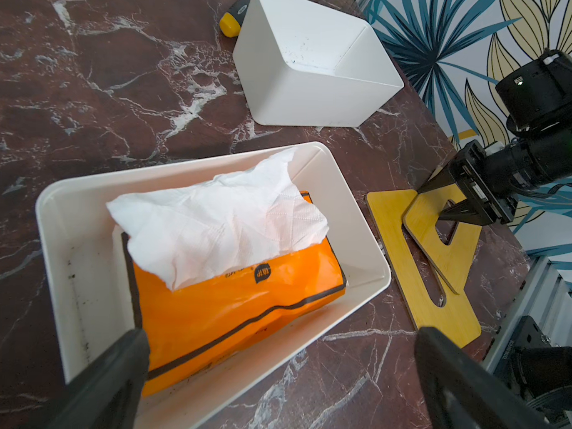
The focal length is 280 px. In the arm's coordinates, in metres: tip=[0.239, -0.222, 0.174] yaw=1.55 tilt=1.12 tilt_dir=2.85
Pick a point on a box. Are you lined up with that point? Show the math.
Box: at (85, 278)
Where the gripper would land if lowered vertically: (207, 355)
Gap right in the image ~ -0.077 m
Gap up in the image ~ 0.049 m
Image right, in the arm's axes = (cos(yaw), sin(yaw)) = (cos(1.55), sin(1.55)) = (0.021, 1.000)
Image up, in the arm's axes = (-sin(yaw), cos(yaw)) = (-1.000, 0.021)
Move = gap right * image right + gap up * image up = -0.077 * (0.021, 1.000) + 0.049 * (-1.000, 0.021) = (-0.051, -0.076) m
Goal = tip + move = (0.239, -0.222) + (-0.051, -0.076) = (0.188, -0.298) m
Length of the move = sqrt((-0.051)**2 + (-0.076)**2) = 0.092 m
Lined up (within 0.02 m)? 0.092 >= 0.02, so no
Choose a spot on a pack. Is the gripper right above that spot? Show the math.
Pack: at (228, 313)
Where the gripper would land if lowered vertically: (207, 355)
Gap right in the image ~ 0.008 m
Gap up in the image ~ 0.020 m
Image right, in the arm's axes = (cos(yaw), sin(yaw)) = (cos(1.55), sin(1.55)) = (0.021, 1.000)
Image up, in the arm's axes = (-sin(yaw), cos(yaw)) = (-1.000, 0.021)
Move = gap right * image right + gap up * image up = 0.008 * (0.021, 1.000) + 0.020 * (-1.000, 0.021) = (-0.020, 0.008) m
Goal = tip + move = (0.239, -0.222) + (-0.020, 0.008) = (0.219, -0.214) m
Length of the move = sqrt((-0.020)**2 + 0.008**2) = 0.022 m
Lined up (within 0.02 m)? 0.022 >= 0.02, so no
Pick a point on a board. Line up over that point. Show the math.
Board: at (441, 260)
Where the gripper would land if lowered vertically: (207, 355)
Gap right in the image ~ 0.353 m
Gap up in the image ~ 0.124 m
Image right, in the arm's axes = (cos(yaw), sin(yaw)) = (cos(1.55), sin(1.55)) = (0.021, 1.000)
Image up, in the arm's axes = (-sin(yaw), cos(yaw)) = (-1.000, 0.021)
Move = gap right * image right + gap up * image up = 0.353 * (0.021, 1.000) + 0.124 * (-1.000, 0.021) = (-0.117, 0.356) m
Goal = tip + move = (0.239, -0.222) + (-0.117, 0.356) = (0.122, 0.134) m
Length of the move = sqrt((-0.117)**2 + 0.356**2) = 0.375 m
Lined up before the move (within 0.02 m)? 0.375 >= 0.02, so no
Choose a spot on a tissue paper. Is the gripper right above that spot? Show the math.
Tissue paper: at (219, 226)
Where the gripper would land if lowered vertically: (207, 355)
Gap right in the image ~ -0.007 m, ignoring height (the point only appears right of the landing spot because of the viewpoint)
Gap up in the image ~ 0.066 m
Image right, in the arm's axes = (cos(yaw), sin(yaw)) = (cos(1.55), sin(1.55)) = (0.021, 1.000)
Image up, in the arm's axes = (-sin(yaw), cos(yaw)) = (-1.000, 0.021)
Move = gap right * image right + gap up * image up = -0.007 * (0.021, 1.000) + 0.066 * (-1.000, 0.021) = (-0.066, -0.006) m
Goal = tip + move = (0.239, -0.222) + (-0.066, -0.006) = (0.173, -0.228) m
Length of the move = sqrt((-0.066)**2 + (-0.006)**2) = 0.066 m
Lined up (within 0.02 m)? 0.066 >= 0.02, so no
